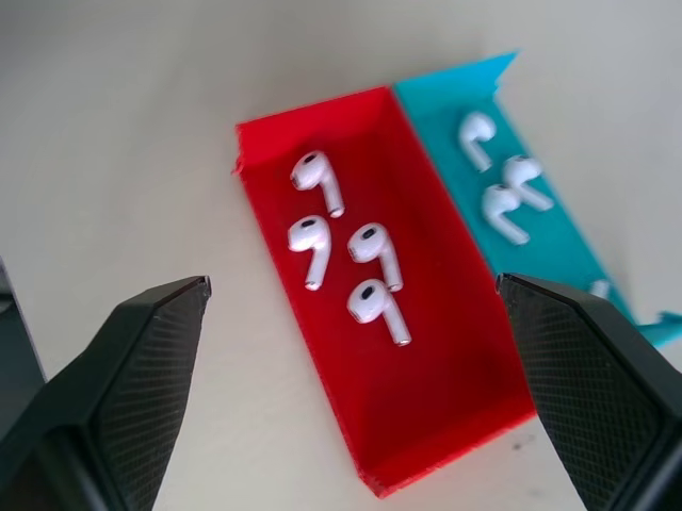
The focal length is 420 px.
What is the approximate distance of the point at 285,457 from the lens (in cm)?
19.5

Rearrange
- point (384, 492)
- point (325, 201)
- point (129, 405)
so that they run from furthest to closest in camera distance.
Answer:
1. point (325, 201)
2. point (384, 492)
3. point (129, 405)

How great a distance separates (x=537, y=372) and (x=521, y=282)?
0.067 ft

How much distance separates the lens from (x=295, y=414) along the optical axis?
0.664 feet

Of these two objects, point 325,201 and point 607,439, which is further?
point 325,201

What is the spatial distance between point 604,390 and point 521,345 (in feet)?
0.10

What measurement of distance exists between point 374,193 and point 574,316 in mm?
183

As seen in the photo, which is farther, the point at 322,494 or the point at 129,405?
the point at 322,494

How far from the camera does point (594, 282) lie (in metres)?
0.25

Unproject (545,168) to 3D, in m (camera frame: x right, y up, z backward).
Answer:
(0.144, 0.058, -0.284)

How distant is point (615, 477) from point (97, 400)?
77 mm

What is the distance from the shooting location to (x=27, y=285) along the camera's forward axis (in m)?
0.20

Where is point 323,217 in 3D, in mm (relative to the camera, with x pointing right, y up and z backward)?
(-6, 20, -236)

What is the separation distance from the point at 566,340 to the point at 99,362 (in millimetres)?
78

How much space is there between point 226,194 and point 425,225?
0.379ft

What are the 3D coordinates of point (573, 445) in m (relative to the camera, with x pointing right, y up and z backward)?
(0.042, -0.034, -0.073)

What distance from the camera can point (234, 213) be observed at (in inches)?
9.23

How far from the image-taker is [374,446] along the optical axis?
0.642ft

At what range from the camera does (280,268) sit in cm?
22.4

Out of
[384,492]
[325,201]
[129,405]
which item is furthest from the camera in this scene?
[325,201]

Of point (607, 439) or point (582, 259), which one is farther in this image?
point (582, 259)

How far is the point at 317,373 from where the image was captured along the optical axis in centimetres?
21.1

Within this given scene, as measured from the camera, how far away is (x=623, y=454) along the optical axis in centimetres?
6.1
